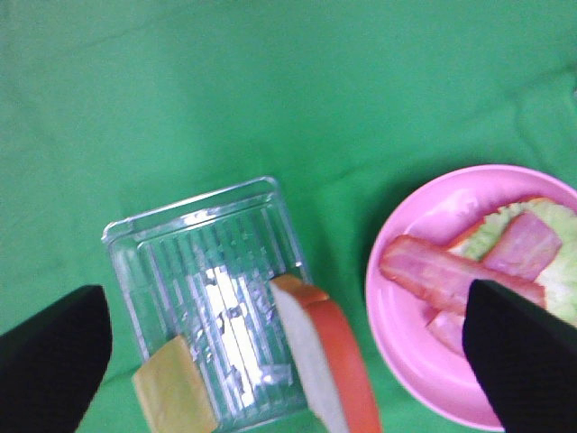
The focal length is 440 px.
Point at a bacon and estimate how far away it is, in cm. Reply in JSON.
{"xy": [439, 277], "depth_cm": 34.9}
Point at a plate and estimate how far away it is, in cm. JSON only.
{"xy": [447, 205], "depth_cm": 37.4}
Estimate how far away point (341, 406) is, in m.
0.24
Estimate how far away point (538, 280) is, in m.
0.35
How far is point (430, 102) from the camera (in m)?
0.39
